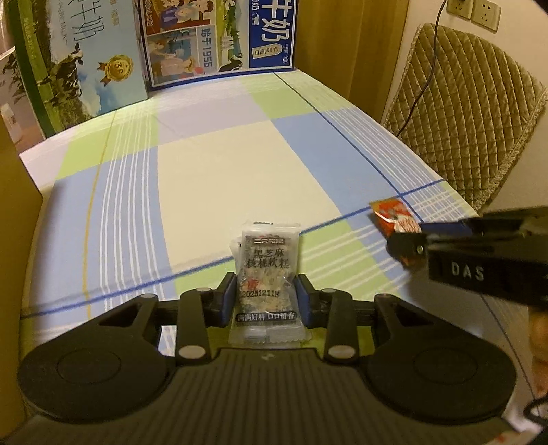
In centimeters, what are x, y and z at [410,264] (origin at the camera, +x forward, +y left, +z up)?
(18.0, -11.5, -3.8)

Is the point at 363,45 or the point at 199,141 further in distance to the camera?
the point at 363,45

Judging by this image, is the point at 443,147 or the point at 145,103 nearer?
the point at 145,103

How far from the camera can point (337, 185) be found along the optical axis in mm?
239

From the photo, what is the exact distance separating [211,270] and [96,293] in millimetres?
95

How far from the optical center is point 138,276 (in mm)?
170

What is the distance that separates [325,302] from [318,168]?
0.177 m

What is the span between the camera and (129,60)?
29.8 cm

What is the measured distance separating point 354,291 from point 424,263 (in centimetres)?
7.1

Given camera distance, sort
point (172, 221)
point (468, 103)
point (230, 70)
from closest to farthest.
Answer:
1. point (172, 221)
2. point (230, 70)
3. point (468, 103)

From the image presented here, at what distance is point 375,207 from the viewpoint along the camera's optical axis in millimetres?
201

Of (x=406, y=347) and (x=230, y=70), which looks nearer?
(x=406, y=347)

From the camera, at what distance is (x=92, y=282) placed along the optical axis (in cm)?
16.2

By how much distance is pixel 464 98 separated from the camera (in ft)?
1.512

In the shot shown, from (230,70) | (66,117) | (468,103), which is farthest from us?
(468,103)

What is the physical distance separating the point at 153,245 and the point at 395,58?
2.907ft

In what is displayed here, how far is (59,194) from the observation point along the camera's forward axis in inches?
8.68

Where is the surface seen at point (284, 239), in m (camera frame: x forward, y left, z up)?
(0.166, -0.011, -0.014)

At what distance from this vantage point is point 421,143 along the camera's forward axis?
637mm

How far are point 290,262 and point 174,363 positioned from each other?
0.108 m

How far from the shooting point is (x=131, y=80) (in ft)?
1.069

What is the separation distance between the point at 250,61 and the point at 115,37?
0.248 m

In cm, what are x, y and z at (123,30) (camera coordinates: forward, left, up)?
(25.6, 21.5, 27.8)
